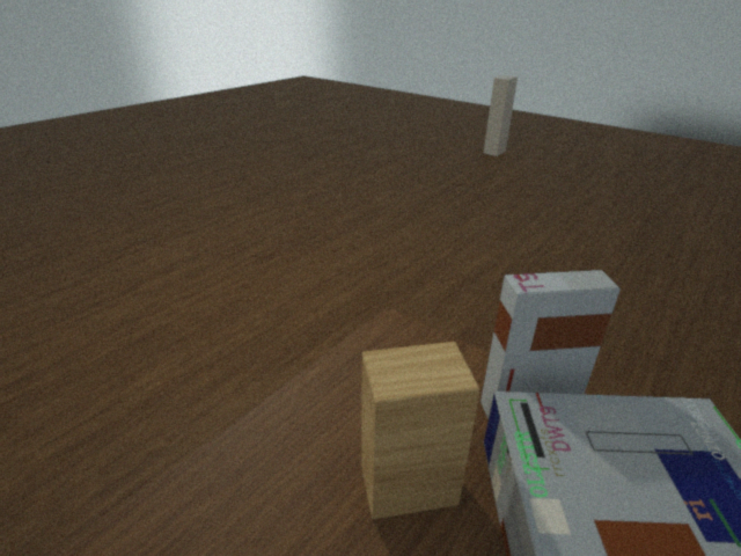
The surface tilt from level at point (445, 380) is 0 deg.
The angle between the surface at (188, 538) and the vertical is 90 deg.
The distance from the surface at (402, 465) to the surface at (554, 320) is 13 centimetres.
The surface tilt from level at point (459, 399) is 90 deg.
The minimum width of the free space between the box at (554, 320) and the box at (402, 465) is 5 centimetres.
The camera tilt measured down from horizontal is 32 deg.
